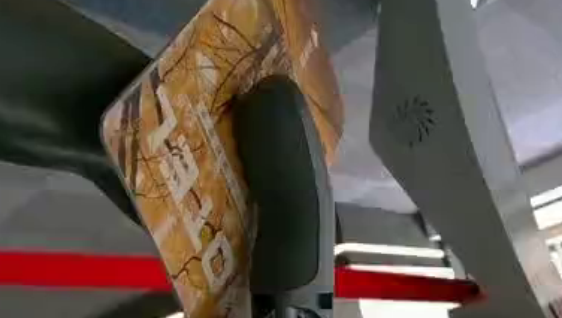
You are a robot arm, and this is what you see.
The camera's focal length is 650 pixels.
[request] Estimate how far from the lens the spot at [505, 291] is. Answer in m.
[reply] That's 1.090 m.
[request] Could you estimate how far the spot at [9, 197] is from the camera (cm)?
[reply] Looks like 243.1 cm.
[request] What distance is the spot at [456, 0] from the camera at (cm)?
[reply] It's roughly 136.3 cm from the lens.
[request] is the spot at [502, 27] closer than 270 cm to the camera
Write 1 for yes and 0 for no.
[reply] 1
